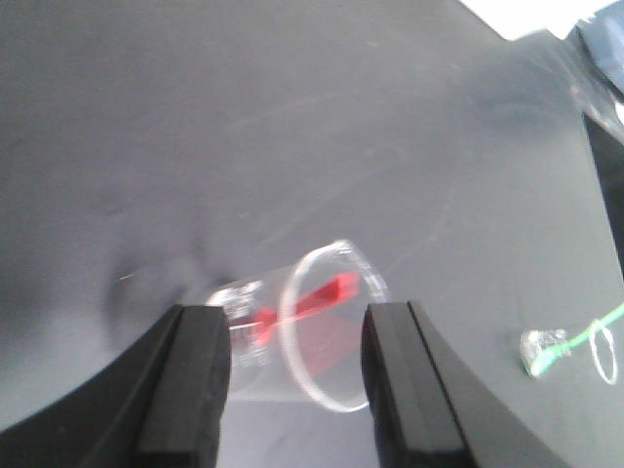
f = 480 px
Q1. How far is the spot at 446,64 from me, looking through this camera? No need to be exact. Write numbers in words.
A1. forty-seven centimetres

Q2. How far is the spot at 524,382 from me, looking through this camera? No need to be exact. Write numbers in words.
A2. forty centimetres

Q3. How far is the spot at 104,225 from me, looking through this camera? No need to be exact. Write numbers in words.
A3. twenty-one centimetres

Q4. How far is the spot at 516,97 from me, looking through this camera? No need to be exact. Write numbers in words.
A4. fifty-seven centimetres

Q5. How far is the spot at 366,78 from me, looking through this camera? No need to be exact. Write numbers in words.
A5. thirty-seven centimetres

